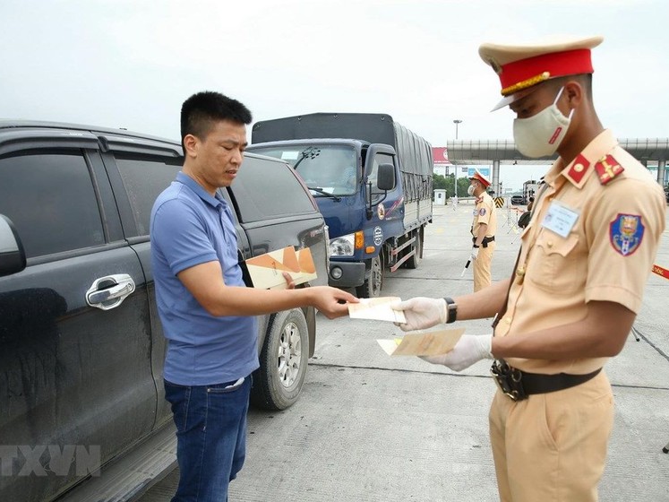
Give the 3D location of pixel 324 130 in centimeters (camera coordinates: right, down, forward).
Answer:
(-17, -206, 852)

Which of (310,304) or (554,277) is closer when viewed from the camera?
(554,277)

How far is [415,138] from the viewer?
10.7 metres

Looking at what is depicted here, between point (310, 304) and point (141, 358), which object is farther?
point (141, 358)

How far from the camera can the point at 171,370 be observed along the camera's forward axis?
1.79 m

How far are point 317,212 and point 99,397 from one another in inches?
112

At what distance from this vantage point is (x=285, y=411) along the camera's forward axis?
12.4 ft

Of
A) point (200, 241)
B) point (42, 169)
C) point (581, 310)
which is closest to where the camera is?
point (581, 310)

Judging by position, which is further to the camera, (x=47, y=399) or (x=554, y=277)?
(x=47, y=399)

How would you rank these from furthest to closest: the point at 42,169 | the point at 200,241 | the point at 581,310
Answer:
the point at 42,169 → the point at 200,241 → the point at 581,310

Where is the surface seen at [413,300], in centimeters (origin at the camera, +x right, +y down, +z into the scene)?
(27, 17, 169)

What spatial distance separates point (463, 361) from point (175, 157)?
2151 mm

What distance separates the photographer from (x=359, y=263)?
6.13 metres

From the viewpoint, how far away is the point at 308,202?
4.54 metres

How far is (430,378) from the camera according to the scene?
4.41 meters

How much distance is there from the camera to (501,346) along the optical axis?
1450 millimetres

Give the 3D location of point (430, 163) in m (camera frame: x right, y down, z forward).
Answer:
(2.43, -2.22, 12.72)

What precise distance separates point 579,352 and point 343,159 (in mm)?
5479

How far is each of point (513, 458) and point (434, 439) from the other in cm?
191

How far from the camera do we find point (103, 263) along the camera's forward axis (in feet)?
6.92

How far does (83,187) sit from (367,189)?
451cm

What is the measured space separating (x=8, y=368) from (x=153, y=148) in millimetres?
1469

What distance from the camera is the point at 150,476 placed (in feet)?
7.20
